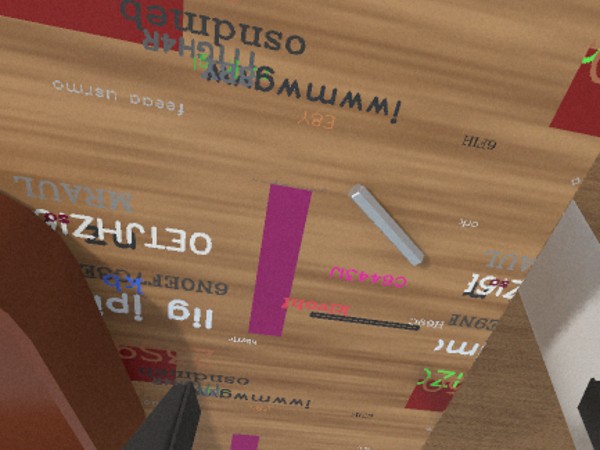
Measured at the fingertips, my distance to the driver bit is 7.4 cm.
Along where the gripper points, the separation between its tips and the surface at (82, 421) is 4.3 cm.
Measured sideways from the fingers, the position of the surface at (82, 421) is 11.3 cm to the left.
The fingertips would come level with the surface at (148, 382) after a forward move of 8.2 cm.
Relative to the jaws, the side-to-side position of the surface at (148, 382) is 10.8 cm to the left.
